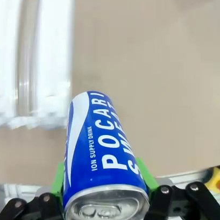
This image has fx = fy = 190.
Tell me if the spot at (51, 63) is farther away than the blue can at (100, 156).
Yep.
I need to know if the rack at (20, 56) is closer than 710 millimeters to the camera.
Yep.
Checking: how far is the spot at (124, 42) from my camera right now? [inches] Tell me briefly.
The spot at (124, 42) lies at roughly 15.7 inches from the camera.
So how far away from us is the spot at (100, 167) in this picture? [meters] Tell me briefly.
In camera coordinates, the spot at (100, 167) has a depth of 0.104 meters.
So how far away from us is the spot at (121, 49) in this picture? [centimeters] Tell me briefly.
The spot at (121, 49) lies at roughly 40.0 centimeters from the camera.
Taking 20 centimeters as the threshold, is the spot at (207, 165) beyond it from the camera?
Yep.
